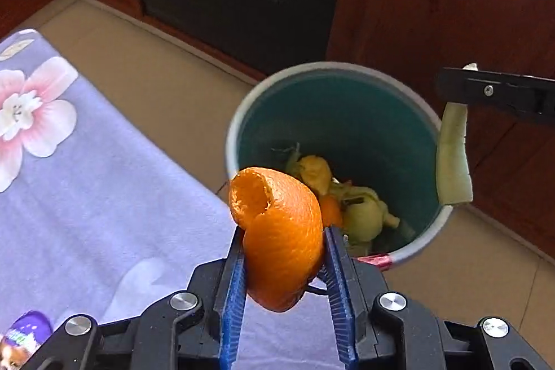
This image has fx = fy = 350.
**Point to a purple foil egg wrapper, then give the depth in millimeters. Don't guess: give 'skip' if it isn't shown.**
<24, 335>, 149mm

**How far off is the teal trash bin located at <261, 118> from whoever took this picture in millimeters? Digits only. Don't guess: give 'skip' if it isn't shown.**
378

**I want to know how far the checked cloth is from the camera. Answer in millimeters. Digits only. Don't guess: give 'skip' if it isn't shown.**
skip

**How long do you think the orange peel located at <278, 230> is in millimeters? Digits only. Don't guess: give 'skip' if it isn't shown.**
45

